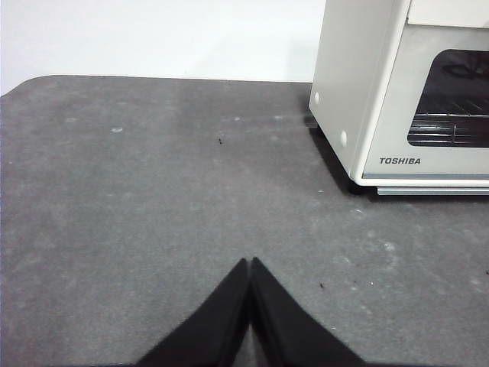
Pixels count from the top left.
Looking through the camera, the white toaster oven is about 298 millimeters away.
